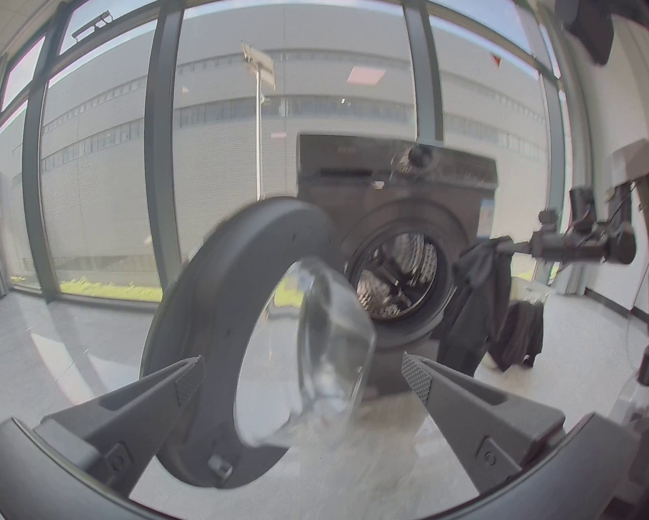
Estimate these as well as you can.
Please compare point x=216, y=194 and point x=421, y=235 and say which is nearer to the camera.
Point x=421, y=235 is nearer.
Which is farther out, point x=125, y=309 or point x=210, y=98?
Point x=125, y=309, I'd say.
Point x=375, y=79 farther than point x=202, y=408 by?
Point x=375, y=79 is farther by 80.8 cm.
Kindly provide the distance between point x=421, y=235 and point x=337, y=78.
~99.9 cm
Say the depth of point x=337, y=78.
The camera is 92.4 cm from point x=337, y=78.
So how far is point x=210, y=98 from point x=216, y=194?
Approximately 56.0 cm.
